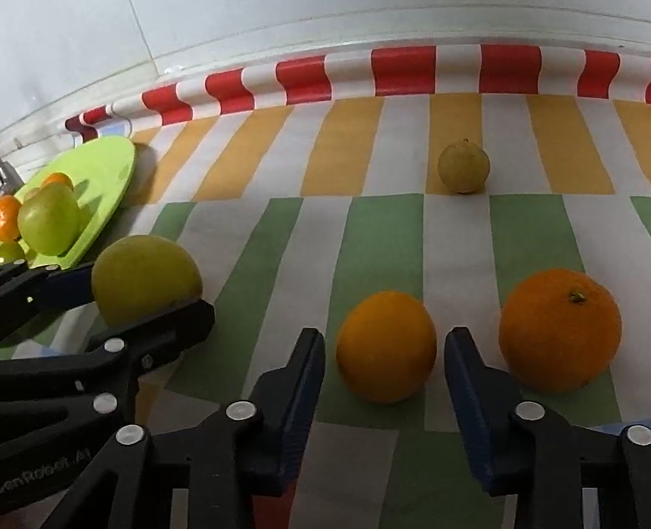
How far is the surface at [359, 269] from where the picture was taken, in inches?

6.7

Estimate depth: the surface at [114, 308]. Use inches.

5.5

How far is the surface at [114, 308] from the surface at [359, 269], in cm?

10.7

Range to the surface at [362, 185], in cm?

20.4

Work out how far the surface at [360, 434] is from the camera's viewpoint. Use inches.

4.9

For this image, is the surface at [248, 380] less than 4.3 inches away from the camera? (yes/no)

No.

